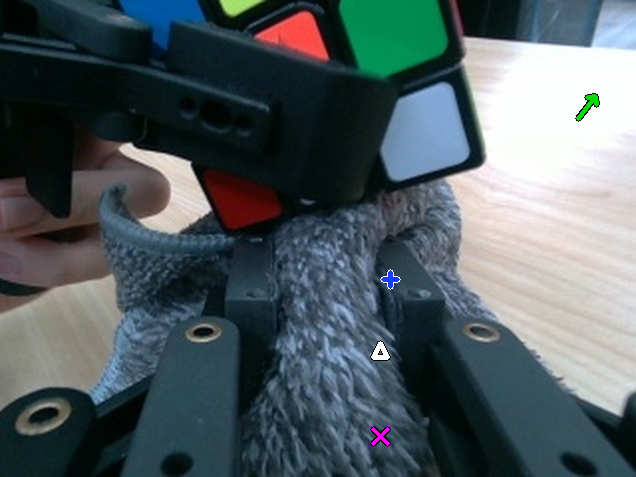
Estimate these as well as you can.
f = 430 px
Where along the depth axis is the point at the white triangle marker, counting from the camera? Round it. 3 inches
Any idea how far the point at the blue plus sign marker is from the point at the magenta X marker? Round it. 1 inch
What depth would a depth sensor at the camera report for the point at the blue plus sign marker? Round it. 3 inches
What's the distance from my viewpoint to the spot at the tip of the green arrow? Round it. 15 inches
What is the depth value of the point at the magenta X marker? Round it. 3 inches
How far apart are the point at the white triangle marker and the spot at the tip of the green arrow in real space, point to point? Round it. 15 inches
